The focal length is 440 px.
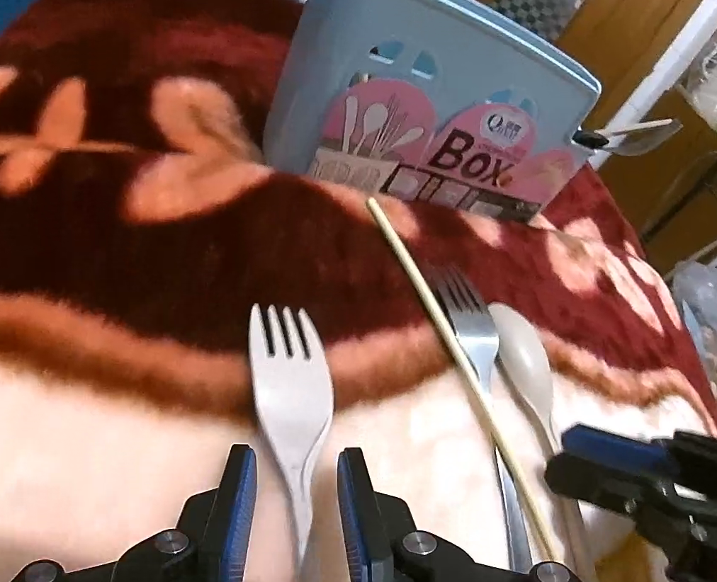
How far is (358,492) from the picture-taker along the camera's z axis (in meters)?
0.094

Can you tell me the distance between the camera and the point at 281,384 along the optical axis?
0.131m

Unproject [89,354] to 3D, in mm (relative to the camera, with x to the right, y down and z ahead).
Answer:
(-81, 18, 114)

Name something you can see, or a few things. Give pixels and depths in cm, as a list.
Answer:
- white plastic fork (293, 393): 13.0 cm

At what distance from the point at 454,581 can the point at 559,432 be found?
135mm

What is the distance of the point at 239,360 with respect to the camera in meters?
0.136

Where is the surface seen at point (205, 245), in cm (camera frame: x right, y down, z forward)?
(-5.6, -1.8, 15.6)

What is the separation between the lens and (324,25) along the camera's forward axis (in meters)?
0.161

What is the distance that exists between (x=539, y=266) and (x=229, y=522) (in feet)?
0.749

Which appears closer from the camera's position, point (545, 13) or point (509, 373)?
point (509, 373)

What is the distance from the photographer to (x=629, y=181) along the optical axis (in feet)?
3.678

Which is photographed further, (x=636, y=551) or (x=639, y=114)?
(x=639, y=114)

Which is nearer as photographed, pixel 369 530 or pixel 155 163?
pixel 369 530

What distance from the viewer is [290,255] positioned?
0.169 metres

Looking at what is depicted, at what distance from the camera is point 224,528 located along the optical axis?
0.251ft

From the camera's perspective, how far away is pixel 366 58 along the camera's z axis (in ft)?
0.546

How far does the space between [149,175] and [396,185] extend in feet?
0.408

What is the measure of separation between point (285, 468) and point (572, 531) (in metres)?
0.129
